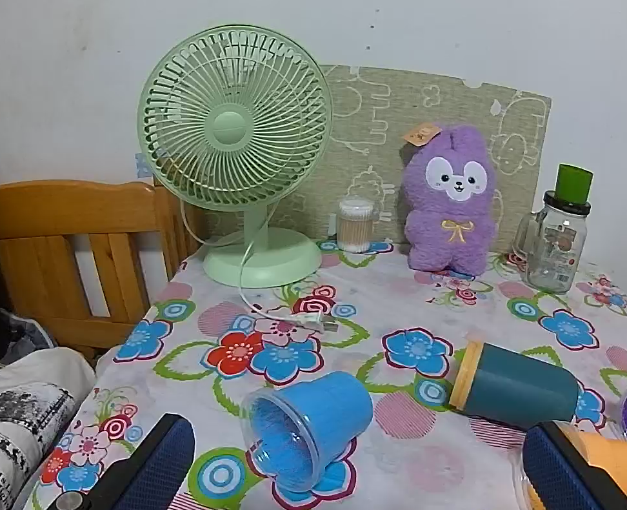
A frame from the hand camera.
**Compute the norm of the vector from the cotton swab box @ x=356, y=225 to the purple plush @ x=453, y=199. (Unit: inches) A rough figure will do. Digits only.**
6

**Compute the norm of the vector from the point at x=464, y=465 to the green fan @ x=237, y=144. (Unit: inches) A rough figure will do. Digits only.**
15

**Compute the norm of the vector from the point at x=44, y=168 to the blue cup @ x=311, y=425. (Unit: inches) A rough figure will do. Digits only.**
29

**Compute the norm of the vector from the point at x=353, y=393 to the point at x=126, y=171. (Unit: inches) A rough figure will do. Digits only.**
23

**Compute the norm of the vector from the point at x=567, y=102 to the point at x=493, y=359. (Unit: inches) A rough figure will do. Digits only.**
20

